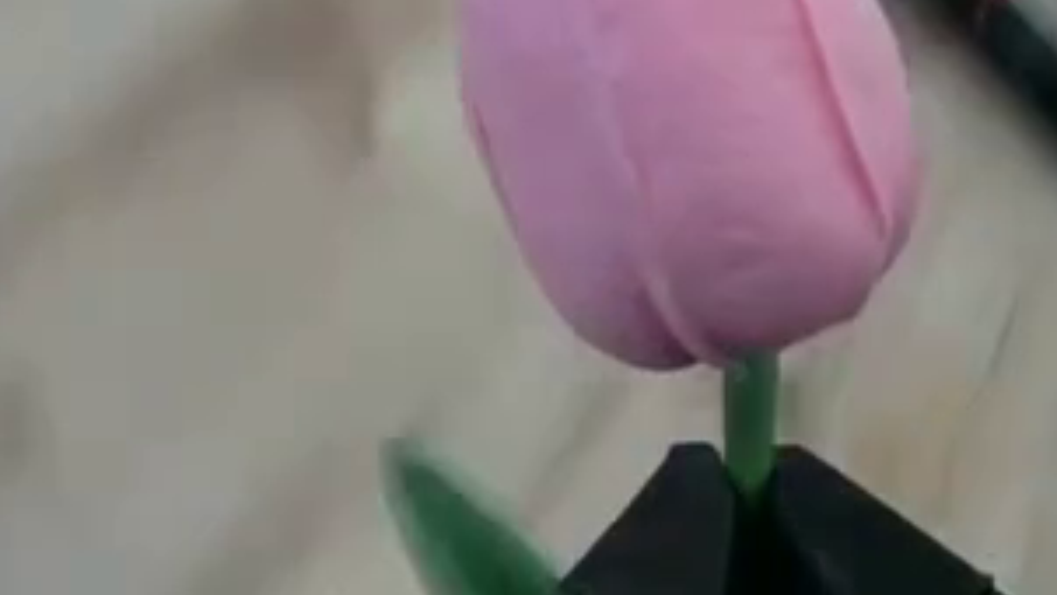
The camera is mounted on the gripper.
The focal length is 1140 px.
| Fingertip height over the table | 22 centimetres |
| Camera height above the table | 30 centimetres |
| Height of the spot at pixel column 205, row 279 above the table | 0 centimetres |
